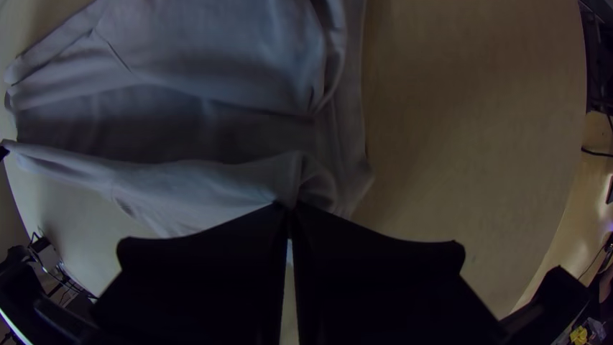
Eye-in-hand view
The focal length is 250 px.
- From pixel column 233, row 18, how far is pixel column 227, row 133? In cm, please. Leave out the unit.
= 7.8
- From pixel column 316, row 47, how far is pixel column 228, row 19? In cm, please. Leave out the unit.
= 6.0
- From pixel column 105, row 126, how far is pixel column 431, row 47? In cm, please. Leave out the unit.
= 27.7
